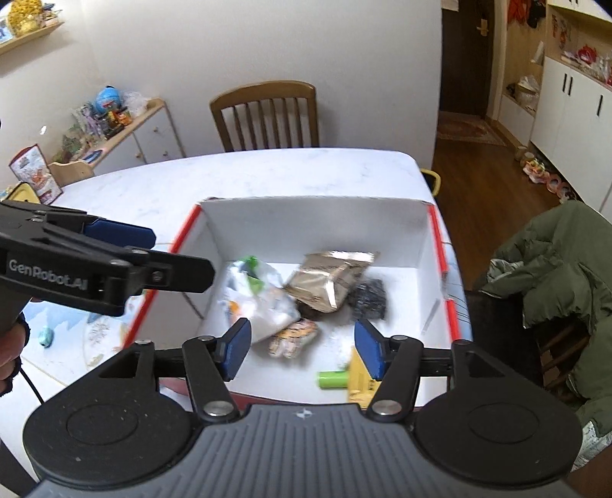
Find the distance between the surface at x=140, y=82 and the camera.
The surface at x=140, y=82 sits about 1033 millimeters away.
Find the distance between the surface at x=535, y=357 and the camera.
The surface at x=535, y=357 sits about 493 millimeters away.
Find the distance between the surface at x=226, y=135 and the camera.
The surface at x=226, y=135 sits about 1128 millimeters away.
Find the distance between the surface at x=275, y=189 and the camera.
The surface at x=275, y=189 sits about 510 millimeters away.
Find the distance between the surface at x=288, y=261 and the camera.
The surface at x=288, y=261 sits about 383 millimeters away.
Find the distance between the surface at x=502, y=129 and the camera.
The surface at x=502, y=129 sits about 2053 millimeters away.
